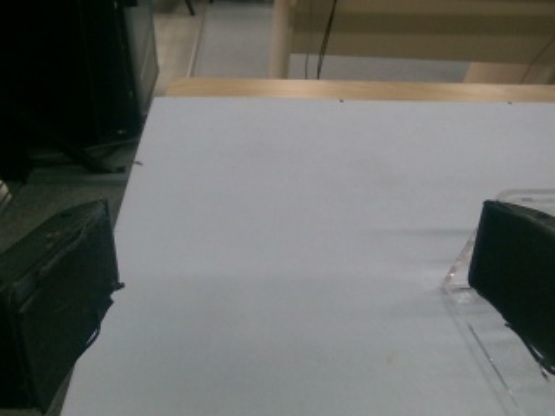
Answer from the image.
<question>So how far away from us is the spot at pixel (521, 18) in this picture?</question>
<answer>~149.3 centimeters.</answer>
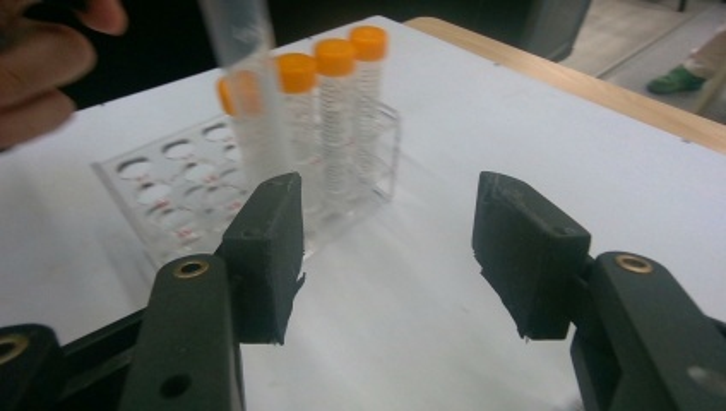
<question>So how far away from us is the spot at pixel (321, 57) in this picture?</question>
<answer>~17.6 centimeters.</answer>
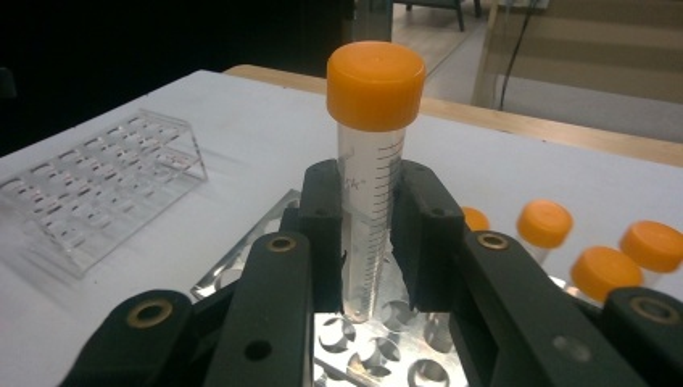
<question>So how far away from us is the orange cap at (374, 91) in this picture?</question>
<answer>~7.0 centimeters.</answer>
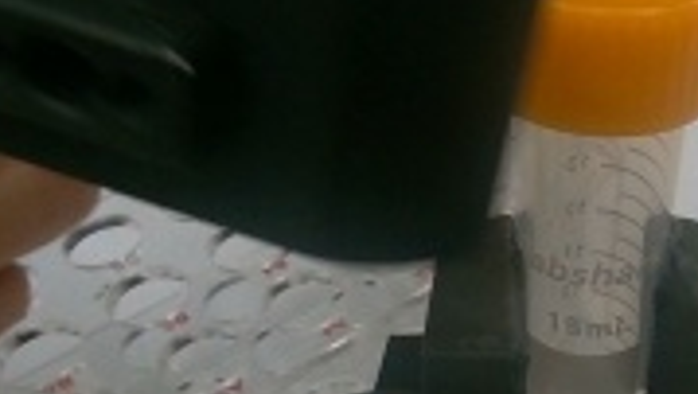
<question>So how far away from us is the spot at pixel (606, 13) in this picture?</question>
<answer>~6.3 centimeters.</answer>
